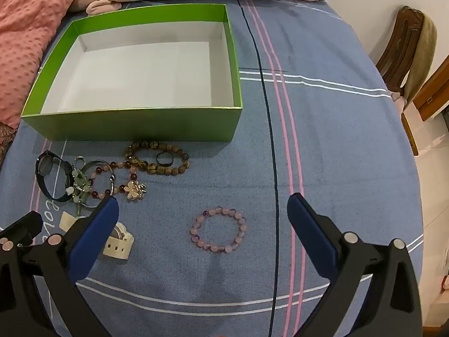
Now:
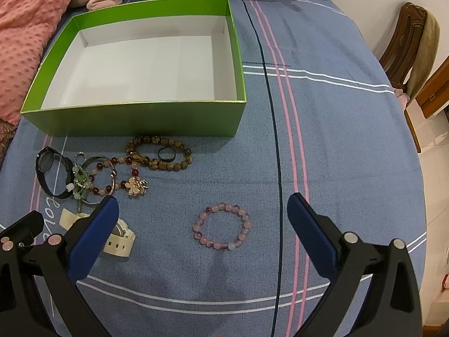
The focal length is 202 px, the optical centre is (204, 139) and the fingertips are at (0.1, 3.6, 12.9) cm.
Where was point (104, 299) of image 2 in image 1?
[103, 301]
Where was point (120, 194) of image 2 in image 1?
[119, 198]
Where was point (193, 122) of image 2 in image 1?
[190, 127]
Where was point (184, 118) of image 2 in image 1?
[182, 124]
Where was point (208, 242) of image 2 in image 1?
[206, 245]
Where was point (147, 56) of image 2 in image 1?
[145, 62]
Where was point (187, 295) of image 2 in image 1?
[184, 297]
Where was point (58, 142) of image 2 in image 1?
[57, 146]
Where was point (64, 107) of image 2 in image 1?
[63, 112]
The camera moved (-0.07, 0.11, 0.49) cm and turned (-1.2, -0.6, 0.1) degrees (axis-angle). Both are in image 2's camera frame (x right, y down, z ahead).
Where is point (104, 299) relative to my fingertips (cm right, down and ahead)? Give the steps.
Match in image 1: (103, 301)
Lens distortion: too large to triangulate
Estimated depth ≈ 15.9 cm
Right of the camera ≈ -11.7 cm
Down from the camera ≈ 18.7 cm
Offset = (right, down, depth) - fingertips = (-11.7, 18.7, 15.9) - (0.1, 3.6, 12.9) = (-11.8, 15.1, 3.0) cm
Would closing now pinch that exact spot? no
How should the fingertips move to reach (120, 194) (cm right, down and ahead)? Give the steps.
Match in image 1: (119, 198)
Lens distortion: too large to triangulate
Estimated depth ≈ 21.4 cm
Right of the camera ≈ -9.7 cm
Down from the camera ≈ 6.3 cm
Offset = (right, down, depth) - fingertips = (-9.7, 6.3, 21.4) - (0.1, 3.6, 12.9) = (-9.8, 2.7, 8.5) cm
Would closing now pinch that exact spot? no
